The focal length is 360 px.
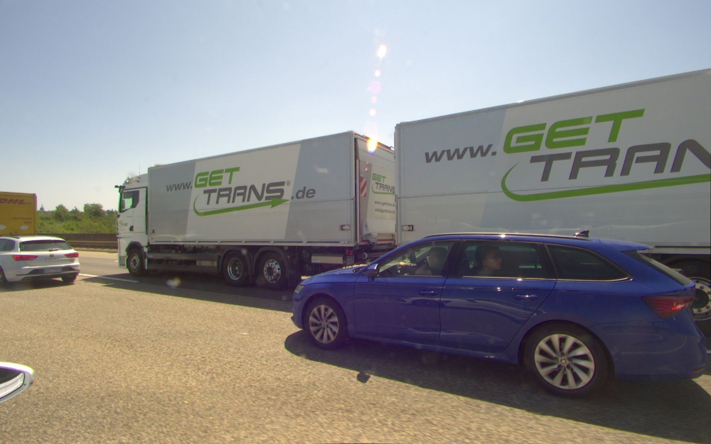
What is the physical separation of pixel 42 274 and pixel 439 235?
11504 millimetres

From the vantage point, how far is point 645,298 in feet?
9.70

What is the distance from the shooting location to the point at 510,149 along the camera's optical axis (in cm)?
637

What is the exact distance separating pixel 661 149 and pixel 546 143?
59.5 inches

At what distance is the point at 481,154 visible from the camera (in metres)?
6.63

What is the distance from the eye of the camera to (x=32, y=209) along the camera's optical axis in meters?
24.2

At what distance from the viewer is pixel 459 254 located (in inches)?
155

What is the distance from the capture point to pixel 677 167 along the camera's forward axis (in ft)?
17.0

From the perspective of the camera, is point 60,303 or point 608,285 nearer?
point 608,285

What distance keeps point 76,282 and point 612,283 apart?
13.5 metres

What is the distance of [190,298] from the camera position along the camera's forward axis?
8.37 m

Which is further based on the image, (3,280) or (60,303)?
(3,280)

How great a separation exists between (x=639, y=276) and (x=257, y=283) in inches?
364

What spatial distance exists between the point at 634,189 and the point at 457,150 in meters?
2.82

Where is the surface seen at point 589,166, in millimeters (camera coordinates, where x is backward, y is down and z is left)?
(-5761, -949, -3703)

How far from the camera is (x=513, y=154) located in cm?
639

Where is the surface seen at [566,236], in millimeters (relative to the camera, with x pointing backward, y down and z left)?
(-4382, 92, -2532)

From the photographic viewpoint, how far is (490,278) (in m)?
3.78

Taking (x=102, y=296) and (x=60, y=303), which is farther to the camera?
(x=102, y=296)

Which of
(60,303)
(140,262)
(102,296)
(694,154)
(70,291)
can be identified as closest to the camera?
(694,154)

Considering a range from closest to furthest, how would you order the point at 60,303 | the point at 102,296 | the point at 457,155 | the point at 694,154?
the point at 694,154 < the point at 457,155 < the point at 60,303 < the point at 102,296

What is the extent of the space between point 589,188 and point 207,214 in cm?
959

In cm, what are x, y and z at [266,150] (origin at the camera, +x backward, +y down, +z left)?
(-945, -197, 234)
